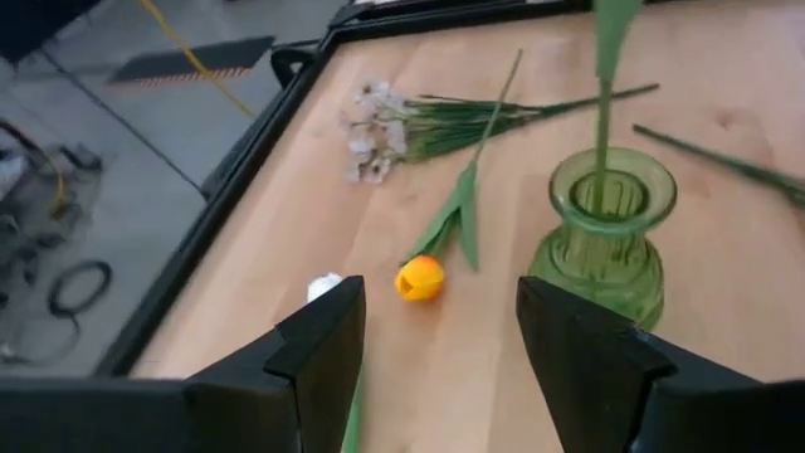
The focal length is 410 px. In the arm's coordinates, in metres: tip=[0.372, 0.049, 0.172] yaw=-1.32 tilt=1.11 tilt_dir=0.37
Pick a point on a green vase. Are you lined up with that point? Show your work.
Green vase: pixel (604, 233)
Where the gripper would land if lowered vertically: below the picture
Gap right in the picture ≈ 0.064 m
Gap up in the picture ≈ 0.055 m
Picture right, in the arm's axes = (cos(yaw), sin(yaw)) = (cos(-1.32), sin(-1.32)) = (0.248, -0.969)
Picture up, in the arm's axes = (-sin(yaw), cos(yaw)) = (0.969, 0.248)
Move = gap right × picture right + gap up × picture up = 0.064 × (0.248, -0.969) + 0.055 × (0.969, 0.248) = (0.069, -0.048) m
New position = tip + move = (0.372, 0.049) + (0.069, -0.048) = (0.441, 0.001) m
Length of the move = √(0.069² + (-0.048)²) = 0.084 m
Lined up (within 0.02 m)? 0.084 ≥ 0.02, so no
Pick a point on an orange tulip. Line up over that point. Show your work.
Orange tulip: pixel (419, 277)
Where the gripper would land if lowered vertically: below the picture
Gap right in the picture ≈ -0.035 m
Gap up in the picture ≈ 0.111 m
Picture right, in the arm's axes = (cos(yaw), sin(yaw)) = (cos(-1.32), sin(-1.32)) = (0.248, -0.969)
Picture up, in the arm's axes = (-sin(yaw), cos(yaw)) = (0.969, 0.248)
Move = gap right × picture right + gap up × picture up = -0.035 × (0.248, -0.969) + 0.111 × (0.969, 0.248) = (0.099, 0.061) m
New position = tip + move = (0.372, 0.049) + (0.099, 0.061) = (0.471, 0.110) m
Length of the move = √(0.099² + 0.061²) = 0.116 m
Already lined up (within 0.02 m)? 0.116 ≥ 0.02, so no
